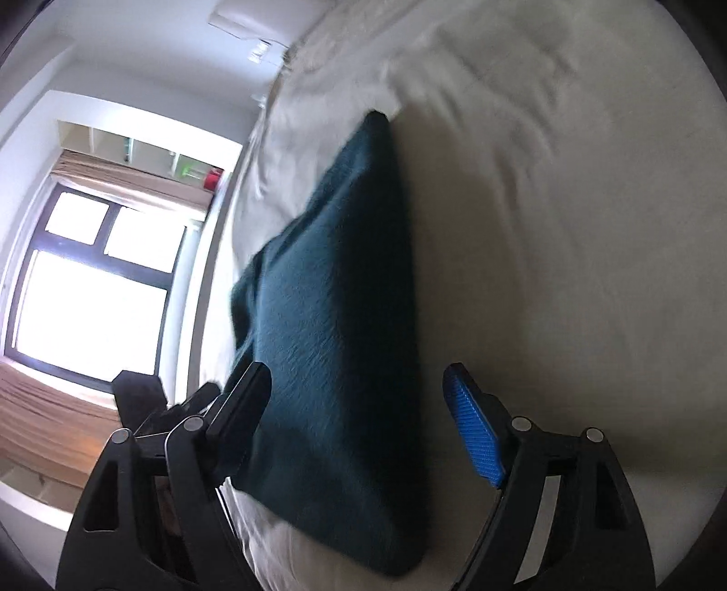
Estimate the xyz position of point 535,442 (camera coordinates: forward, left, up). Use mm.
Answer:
(61, -51, -42)

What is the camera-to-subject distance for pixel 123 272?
5.794ft

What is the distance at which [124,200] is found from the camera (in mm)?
1678

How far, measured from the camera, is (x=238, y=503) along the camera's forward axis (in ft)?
0.94

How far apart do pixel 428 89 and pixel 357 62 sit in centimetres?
22.8

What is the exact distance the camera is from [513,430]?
66 mm

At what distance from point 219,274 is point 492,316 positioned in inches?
23.56

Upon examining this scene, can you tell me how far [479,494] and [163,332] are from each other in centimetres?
241.9

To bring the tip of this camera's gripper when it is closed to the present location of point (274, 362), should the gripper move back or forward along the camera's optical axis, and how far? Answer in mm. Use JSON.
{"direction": "forward", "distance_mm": 50}

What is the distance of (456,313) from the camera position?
12.7 cm

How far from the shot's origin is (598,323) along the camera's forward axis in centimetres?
7.6

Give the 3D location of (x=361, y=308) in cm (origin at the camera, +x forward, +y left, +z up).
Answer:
(14.3, -0.2, -0.8)

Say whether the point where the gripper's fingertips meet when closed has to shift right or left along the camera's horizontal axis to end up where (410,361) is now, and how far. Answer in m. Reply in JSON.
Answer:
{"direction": "right", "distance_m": 0.025}

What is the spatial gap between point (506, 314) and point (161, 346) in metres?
2.41

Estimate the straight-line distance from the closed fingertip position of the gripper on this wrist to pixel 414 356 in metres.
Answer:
0.03

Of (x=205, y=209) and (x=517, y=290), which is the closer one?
(x=517, y=290)

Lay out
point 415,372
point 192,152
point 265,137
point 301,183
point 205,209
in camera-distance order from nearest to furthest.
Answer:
point 415,372 → point 301,183 → point 265,137 → point 192,152 → point 205,209

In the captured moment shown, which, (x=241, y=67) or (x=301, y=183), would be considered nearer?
(x=301, y=183)

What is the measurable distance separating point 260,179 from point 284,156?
11.0cm

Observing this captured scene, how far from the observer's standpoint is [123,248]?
70.10 inches

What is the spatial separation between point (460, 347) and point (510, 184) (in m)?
0.08

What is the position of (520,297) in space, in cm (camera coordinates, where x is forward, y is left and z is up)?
(10.4, -6.7, -0.2)

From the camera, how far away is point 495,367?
105 mm

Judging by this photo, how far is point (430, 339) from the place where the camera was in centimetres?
13.6

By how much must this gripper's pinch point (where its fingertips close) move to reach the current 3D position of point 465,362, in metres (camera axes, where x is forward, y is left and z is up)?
(-0.012, -0.047, 0.006)

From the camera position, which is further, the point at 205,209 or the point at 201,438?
the point at 205,209

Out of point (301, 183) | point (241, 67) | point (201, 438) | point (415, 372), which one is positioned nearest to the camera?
point (201, 438)
